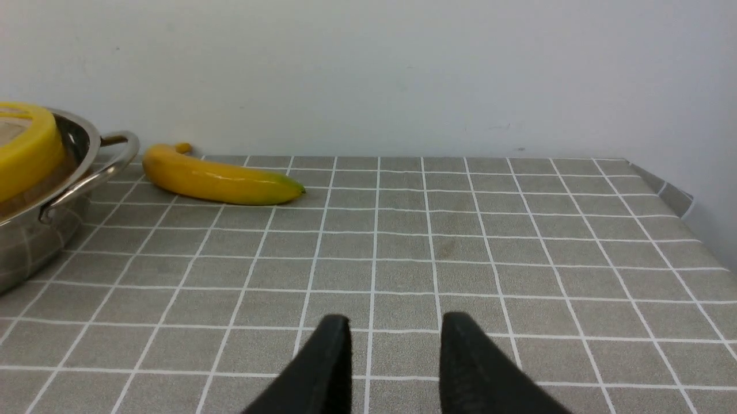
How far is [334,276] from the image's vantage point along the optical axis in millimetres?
409

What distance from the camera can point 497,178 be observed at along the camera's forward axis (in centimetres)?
55.0

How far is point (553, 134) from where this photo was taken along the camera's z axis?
0.584m

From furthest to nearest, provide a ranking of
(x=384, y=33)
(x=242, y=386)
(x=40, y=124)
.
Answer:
(x=384, y=33), (x=40, y=124), (x=242, y=386)

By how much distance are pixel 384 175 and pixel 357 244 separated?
130 millimetres

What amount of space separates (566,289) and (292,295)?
0.207 m

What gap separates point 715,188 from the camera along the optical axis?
0.619 m

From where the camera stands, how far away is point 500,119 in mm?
575

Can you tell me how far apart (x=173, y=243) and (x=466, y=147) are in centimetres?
32.8

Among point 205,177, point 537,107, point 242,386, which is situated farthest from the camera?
point 537,107

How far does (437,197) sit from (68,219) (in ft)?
1.048

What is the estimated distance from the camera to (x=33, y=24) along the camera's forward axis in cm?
52.5

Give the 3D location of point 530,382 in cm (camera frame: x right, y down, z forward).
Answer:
(2.5, 2.7, 8.6)

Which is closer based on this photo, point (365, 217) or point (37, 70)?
point (365, 217)

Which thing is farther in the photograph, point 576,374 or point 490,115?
point 490,115

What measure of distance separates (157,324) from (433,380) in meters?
0.194

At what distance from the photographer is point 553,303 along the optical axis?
1.259 ft

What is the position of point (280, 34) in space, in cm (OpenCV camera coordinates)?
(-10.0, -18.3, 52.8)

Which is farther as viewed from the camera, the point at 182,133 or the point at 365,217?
the point at 182,133

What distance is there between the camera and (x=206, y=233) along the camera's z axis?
0.459 m

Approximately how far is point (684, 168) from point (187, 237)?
543 mm

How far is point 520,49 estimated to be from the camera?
0.531m

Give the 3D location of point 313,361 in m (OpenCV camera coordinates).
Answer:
(-0.012, 0.025, 0.091)
